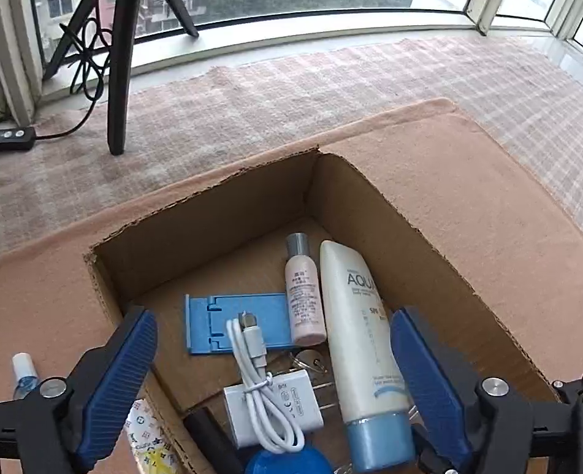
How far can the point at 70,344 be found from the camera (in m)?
0.197

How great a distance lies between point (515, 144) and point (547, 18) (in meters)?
1.168

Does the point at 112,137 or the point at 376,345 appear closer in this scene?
the point at 376,345

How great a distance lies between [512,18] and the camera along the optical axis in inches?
33.27

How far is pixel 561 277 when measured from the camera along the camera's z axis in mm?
304

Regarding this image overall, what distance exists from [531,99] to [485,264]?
445 mm

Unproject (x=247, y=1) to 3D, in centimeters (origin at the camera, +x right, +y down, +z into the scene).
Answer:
(-5.4, -29.9, 41.1)

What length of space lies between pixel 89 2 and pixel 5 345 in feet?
0.897

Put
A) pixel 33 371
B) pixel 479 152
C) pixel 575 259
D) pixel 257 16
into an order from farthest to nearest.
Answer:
pixel 257 16 > pixel 479 152 > pixel 575 259 > pixel 33 371

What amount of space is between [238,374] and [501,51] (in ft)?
2.701

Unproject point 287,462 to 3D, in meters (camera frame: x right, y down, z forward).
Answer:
(-0.001, 0.113, 0.165)

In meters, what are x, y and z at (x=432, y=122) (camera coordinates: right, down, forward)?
(0.165, -0.130, 0.403)

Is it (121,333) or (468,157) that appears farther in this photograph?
(468,157)

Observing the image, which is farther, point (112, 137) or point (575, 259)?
point (575, 259)

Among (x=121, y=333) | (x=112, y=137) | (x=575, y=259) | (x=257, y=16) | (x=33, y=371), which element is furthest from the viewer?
(x=257, y=16)

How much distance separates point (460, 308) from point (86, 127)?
0.338 metres

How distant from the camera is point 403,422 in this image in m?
0.177

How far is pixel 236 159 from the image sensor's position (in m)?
0.313

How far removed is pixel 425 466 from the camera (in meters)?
0.166

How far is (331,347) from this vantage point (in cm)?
20.2

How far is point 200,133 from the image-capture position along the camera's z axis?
0.325 m

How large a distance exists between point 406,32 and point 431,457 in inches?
25.01

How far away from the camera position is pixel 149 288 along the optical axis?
222 mm
